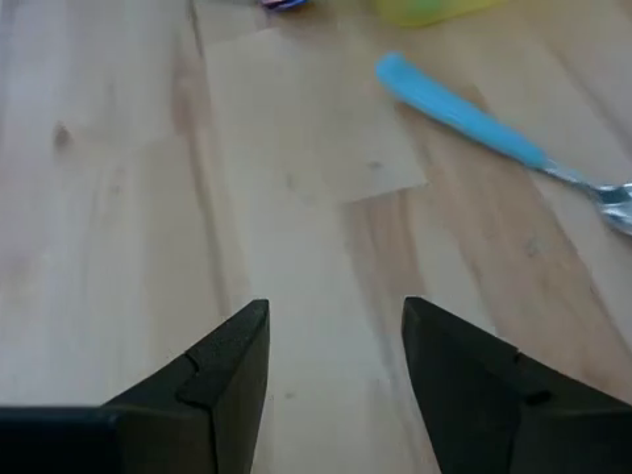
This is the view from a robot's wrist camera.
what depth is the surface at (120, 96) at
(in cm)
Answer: 23.3 centimeters
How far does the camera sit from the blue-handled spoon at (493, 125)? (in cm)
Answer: 19.3 centimeters
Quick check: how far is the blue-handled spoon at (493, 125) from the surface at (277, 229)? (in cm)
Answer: 10.7 centimeters
